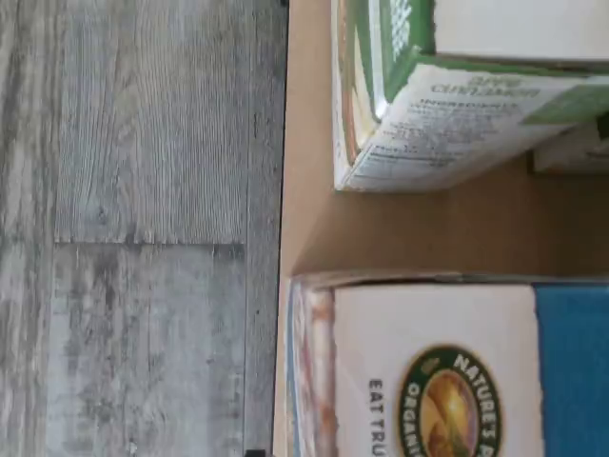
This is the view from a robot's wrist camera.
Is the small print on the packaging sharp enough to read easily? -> No, the image is a bit soft, so most of the small print is blurry.
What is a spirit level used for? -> It is used to check whether a surface is perfectly horizontal or vertical.
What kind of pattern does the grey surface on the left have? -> It has a wood-grain pattern laid out in planks.
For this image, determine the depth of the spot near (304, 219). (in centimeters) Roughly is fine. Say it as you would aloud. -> thirty-two centimetres
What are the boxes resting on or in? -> They are on a plain brown surface that looks like cardboard.
